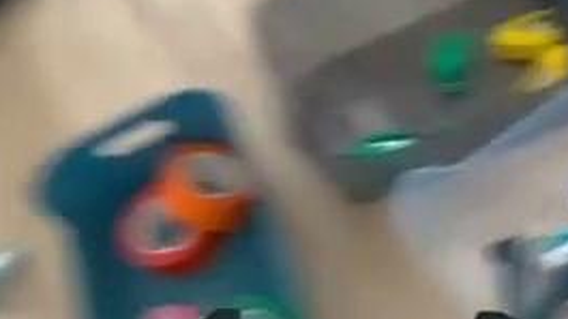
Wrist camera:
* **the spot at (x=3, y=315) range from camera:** 51.2 cm
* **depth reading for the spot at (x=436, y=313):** 40.9 cm
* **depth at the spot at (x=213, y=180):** 45.6 cm
